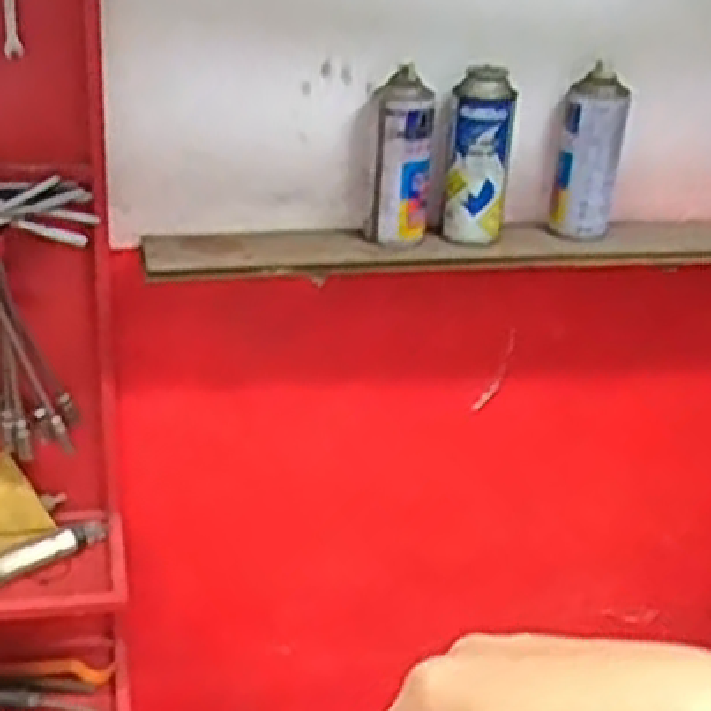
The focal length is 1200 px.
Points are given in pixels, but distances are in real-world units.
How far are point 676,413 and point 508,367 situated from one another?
9.58 inches

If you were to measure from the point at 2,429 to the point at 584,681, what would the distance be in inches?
38.89

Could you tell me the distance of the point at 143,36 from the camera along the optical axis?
1.166 m

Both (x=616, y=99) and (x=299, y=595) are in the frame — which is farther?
(x=299, y=595)

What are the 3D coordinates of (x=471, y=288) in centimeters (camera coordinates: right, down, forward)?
(12.7, -7.3, 133.0)

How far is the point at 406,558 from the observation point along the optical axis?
1.587 metres

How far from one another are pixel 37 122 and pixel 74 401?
1.038 ft

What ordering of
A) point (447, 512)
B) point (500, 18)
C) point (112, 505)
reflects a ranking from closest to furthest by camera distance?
point (500, 18)
point (112, 505)
point (447, 512)

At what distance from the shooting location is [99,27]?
1141 millimetres

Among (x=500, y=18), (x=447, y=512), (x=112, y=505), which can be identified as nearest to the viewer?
(x=500, y=18)

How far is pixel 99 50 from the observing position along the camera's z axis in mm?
1150

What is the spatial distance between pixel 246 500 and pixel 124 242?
420 mm

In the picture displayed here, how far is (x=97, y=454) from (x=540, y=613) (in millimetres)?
657

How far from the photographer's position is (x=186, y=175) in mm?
1242

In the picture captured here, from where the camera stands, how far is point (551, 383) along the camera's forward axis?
4.760 ft

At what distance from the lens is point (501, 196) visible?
50.84 inches

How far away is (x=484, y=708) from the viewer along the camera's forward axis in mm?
396

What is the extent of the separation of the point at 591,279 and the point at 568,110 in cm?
19.5

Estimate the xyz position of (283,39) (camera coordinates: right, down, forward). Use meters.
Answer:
(-0.073, -0.316, 1.208)

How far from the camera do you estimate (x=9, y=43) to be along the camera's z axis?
111.6 centimetres

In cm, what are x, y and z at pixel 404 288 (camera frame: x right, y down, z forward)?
(5.3, -7.3, 131.4)

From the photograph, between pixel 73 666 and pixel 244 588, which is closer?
pixel 73 666

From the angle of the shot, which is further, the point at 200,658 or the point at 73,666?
the point at 200,658
